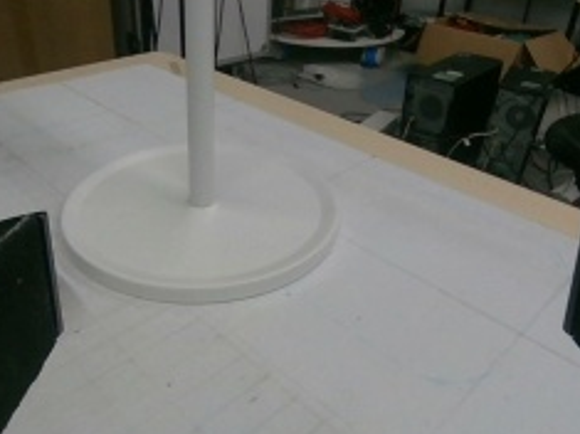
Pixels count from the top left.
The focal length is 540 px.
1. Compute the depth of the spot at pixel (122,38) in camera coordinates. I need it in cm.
In this image, the depth of the spot at pixel (122,38) is roughly 234 cm.
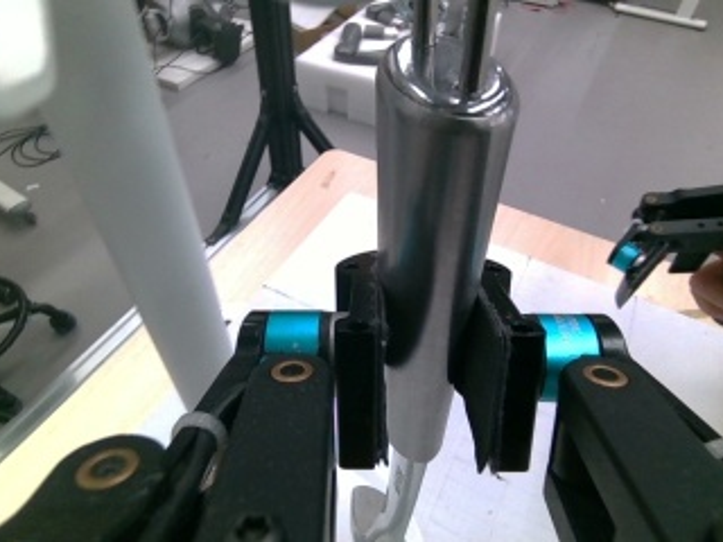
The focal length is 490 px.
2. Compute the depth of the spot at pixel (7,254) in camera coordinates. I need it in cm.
In this image, the depth of the spot at pixel (7,254) is roughly 144 cm.
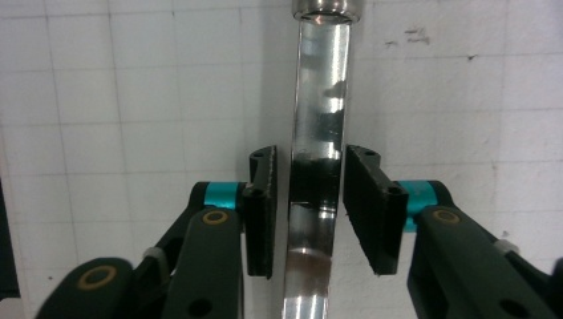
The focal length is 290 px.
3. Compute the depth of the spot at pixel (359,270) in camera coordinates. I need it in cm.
In this image, the depth of the spot at pixel (359,270) is roughly 11 cm.
